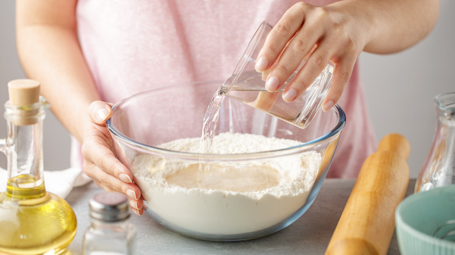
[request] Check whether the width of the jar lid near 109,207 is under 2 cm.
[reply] No
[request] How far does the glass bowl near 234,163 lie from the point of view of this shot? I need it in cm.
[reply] 78.0 cm
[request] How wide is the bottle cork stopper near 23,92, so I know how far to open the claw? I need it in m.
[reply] 0.030 m
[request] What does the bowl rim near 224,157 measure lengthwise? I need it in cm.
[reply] 24.3 cm
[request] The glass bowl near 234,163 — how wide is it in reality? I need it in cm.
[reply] 24.1 cm
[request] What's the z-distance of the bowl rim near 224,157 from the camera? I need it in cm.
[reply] 76.2 cm
